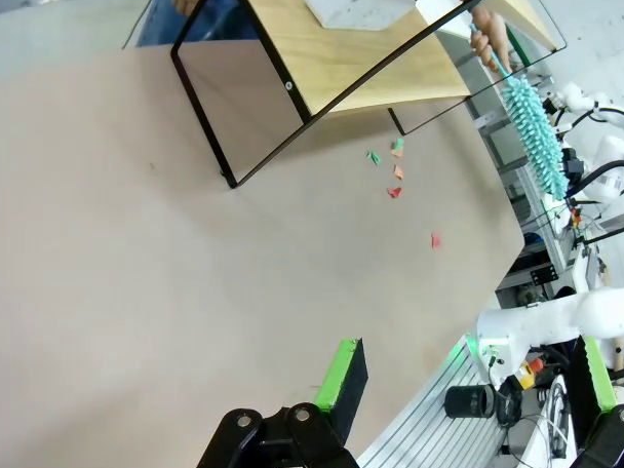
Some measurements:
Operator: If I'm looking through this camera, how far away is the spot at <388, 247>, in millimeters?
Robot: Roughly 697 mm.
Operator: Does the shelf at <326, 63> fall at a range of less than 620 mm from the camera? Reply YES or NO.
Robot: YES.
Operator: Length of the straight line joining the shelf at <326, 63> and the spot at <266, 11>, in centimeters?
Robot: Roughly 8.7 cm.
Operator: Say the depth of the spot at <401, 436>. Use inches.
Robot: Roughly 27.5 in.
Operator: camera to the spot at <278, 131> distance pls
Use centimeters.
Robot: Roughly 58.3 cm.
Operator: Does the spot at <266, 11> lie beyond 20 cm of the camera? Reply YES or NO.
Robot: YES.
